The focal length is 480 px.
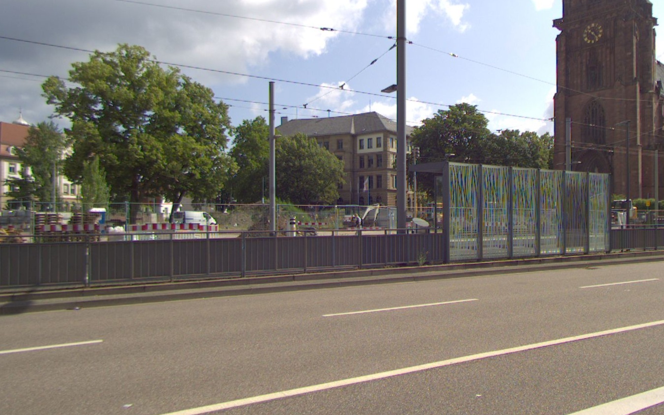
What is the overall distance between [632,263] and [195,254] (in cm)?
1251

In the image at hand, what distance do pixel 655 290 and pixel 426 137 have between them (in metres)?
68.7

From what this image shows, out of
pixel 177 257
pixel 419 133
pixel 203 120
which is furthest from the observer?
pixel 419 133

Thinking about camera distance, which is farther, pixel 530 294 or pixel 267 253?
pixel 267 253

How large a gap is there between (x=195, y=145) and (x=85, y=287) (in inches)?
1987

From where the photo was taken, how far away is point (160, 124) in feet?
200

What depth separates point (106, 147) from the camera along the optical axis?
2187 inches

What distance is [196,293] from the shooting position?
31.3 feet

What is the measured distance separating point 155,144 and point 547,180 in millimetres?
50212

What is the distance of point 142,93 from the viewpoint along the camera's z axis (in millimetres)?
55568

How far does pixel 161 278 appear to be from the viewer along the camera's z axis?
9813 millimetres

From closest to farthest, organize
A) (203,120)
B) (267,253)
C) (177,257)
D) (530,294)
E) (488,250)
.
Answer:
(530,294) < (177,257) < (267,253) < (488,250) < (203,120)

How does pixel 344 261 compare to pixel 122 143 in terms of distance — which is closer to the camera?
pixel 344 261

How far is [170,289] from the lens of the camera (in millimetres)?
9394

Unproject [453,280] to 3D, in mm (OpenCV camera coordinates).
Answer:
(2728, 1583, 10606)

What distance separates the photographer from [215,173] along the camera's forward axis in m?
65.9

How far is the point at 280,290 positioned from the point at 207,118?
61990mm

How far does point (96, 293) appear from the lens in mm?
8947

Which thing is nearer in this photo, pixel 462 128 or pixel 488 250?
pixel 488 250

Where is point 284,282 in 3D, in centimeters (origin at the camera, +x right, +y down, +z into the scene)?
(-97, 151, 1029)

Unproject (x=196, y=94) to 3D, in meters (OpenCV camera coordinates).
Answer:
(-17.85, -14.47, 66.78)

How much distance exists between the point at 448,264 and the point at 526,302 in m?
5.08

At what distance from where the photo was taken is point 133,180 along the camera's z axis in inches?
2435
